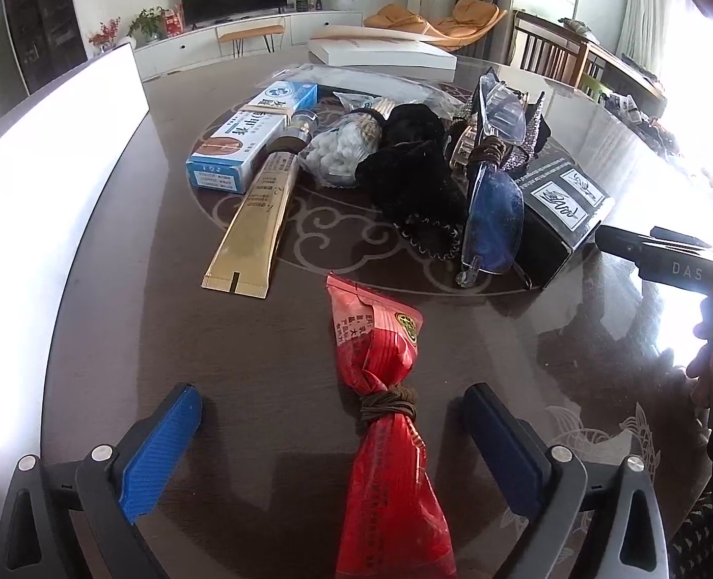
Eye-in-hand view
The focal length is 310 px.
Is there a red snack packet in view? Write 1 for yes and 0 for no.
1

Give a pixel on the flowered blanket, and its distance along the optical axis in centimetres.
I can't find the flowered blanket in this picture.

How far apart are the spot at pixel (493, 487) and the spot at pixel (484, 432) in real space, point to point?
Just about 3.1 centimetres.

